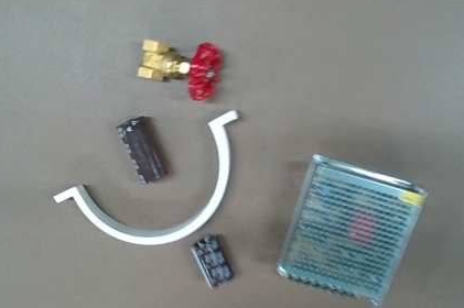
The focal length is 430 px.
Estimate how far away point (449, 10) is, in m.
0.389
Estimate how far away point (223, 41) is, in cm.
40.3
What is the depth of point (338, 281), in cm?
41.7
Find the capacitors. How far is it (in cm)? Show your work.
Pixel: (212, 261)
Edge pixels: (202, 237), (224, 283)
Apparent span = sqrt((224 - 202)^2 + (283 - 237)^2) = 51 px
Real span: about 5.2 cm
Depth = focal length * real span / apparent span = 430 * 5.2 / 51 = 43.8 cm
